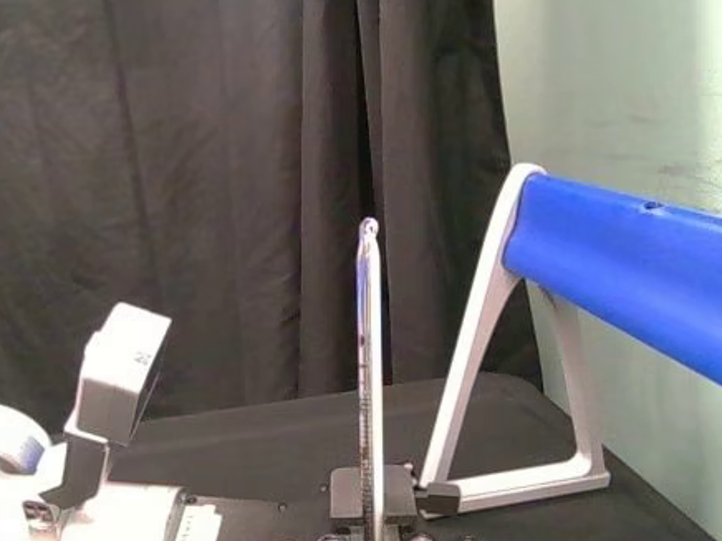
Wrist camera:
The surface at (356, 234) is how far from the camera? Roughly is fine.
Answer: About 103cm.
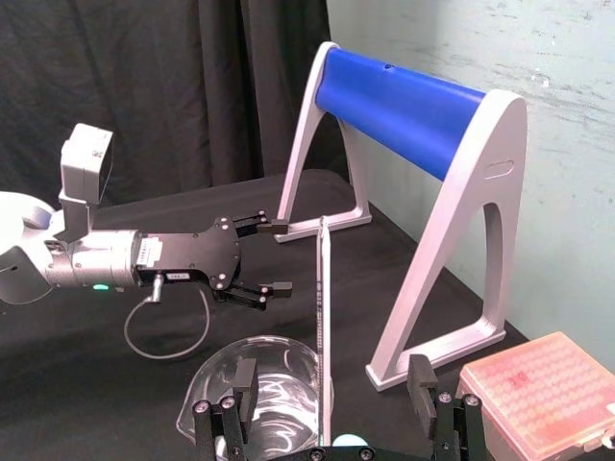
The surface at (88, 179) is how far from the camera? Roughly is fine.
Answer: About 25cm.
